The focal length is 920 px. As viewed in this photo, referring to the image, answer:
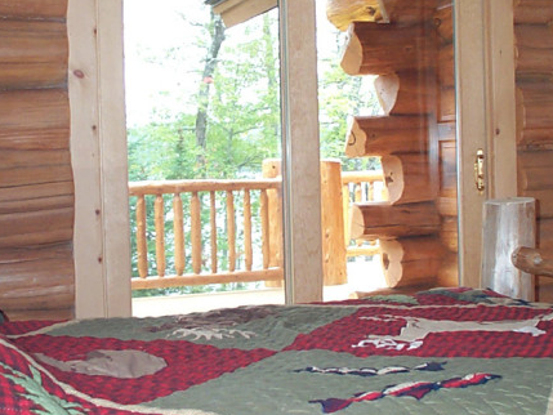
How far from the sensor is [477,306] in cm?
234

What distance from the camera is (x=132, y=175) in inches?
152

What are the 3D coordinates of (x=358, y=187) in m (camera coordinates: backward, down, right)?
(-4.19, -0.09, 0.37)

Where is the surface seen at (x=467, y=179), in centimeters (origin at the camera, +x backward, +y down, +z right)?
(-437, -13, 90)

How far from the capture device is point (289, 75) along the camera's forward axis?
4.03m

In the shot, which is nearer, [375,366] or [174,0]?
[375,366]

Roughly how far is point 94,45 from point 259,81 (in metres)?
0.73

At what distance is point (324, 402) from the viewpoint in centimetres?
148

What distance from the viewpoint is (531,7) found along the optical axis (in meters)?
4.43

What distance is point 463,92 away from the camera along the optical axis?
4356 millimetres

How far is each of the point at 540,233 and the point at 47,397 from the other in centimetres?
347

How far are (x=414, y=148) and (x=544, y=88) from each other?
73 centimetres

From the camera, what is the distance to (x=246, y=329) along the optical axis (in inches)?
87.6

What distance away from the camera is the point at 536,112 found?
4380mm

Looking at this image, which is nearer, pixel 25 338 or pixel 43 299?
pixel 25 338

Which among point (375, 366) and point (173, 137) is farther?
point (173, 137)

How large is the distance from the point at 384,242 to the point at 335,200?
338 mm

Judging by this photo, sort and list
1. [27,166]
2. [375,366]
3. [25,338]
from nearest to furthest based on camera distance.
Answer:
1. [375,366]
2. [25,338]
3. [27,166]

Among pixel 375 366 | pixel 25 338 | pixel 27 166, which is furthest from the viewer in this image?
pixel 27 166

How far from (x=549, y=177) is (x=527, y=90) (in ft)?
1.40

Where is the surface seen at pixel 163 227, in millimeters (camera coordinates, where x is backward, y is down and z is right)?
(-3882, 84, -477)

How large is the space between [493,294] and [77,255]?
6.12 ft

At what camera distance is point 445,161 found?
4356 mm
